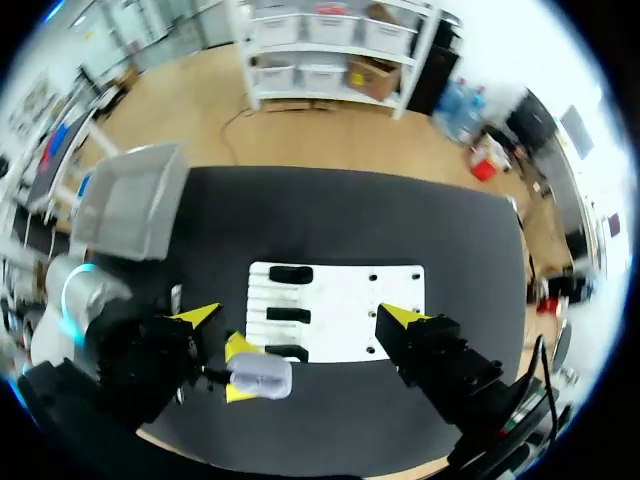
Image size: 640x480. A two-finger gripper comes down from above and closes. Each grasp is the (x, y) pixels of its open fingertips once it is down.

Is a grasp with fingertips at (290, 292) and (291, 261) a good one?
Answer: Yes

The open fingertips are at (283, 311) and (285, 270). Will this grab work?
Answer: No

